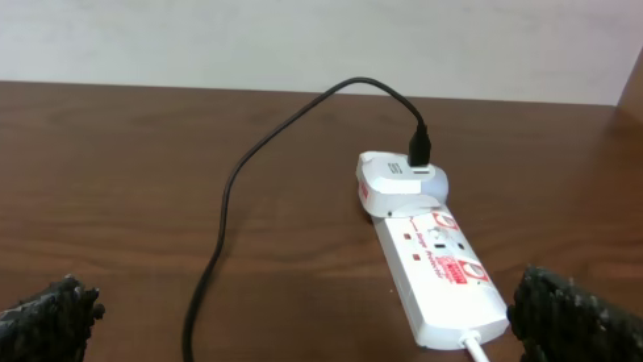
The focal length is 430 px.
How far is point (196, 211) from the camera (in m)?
0.376
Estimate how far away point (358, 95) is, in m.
0.621
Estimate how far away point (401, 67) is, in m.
0.607
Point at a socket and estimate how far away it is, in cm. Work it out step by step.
Pixel: (438, 271)
Edge pixels: (398, 291), (479, 262)
Apparent span = √((479 - 398)² + (291 - 262)²) = 86 px
True span ≈ 6.3 cm
Depth = focal length · true span / apparent span = 430 · 6.3 / 86 = 31.5 cm
